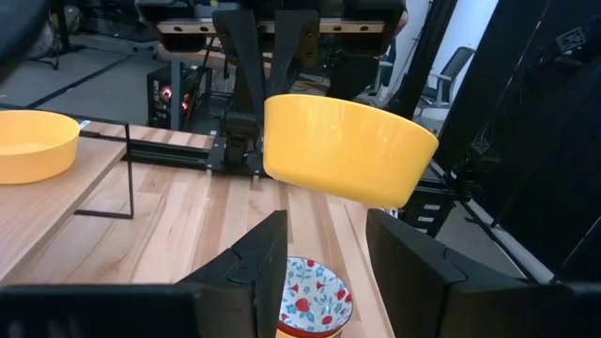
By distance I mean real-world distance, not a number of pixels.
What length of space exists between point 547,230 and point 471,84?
1419mm

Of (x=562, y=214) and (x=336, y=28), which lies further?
(x=562, y=214)

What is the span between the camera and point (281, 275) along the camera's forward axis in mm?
89

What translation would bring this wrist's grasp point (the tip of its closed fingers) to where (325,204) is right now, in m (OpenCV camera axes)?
(0.042, 0.054, 0.583)

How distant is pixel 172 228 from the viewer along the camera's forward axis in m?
0.529

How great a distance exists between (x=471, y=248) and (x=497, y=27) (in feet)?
6.055

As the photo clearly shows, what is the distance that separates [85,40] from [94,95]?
1.811 metres

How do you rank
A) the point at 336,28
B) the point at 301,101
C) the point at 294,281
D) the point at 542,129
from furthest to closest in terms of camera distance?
1. the point at 542,129
2. the point at 294,281
3. the point at 336,28
4. the point at 301,101

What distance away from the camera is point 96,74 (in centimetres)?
340.0

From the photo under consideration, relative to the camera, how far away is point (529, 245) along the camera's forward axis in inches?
82.97

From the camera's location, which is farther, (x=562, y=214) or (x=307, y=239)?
(x=562, y=214)

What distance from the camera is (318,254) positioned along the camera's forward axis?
55.0cm

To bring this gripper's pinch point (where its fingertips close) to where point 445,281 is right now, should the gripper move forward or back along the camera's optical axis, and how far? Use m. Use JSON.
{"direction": "back", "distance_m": 0.049}

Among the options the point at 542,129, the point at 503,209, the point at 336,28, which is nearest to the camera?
the point at 336,28

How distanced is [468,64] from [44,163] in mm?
3654

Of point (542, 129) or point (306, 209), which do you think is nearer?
point (306, 209)

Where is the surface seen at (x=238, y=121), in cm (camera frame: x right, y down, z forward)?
(-13.6, -10.6, 64.1)

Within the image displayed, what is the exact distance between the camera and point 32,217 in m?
0.303

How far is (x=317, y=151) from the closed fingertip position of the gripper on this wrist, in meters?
0.044

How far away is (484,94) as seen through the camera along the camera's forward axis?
2.620 metres

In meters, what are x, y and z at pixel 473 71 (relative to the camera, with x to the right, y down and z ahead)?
(1.561, -0.915, 2.751)

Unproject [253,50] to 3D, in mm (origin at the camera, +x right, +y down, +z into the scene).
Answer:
(-34, -84, 209)

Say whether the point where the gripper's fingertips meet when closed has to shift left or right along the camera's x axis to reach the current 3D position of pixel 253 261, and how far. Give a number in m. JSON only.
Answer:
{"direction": "left", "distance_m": 0.021}

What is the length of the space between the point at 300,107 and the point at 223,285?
0.332ft

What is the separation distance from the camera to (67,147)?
1.157 feet

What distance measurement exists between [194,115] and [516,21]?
8.803 feet

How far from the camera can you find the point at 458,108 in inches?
114.99
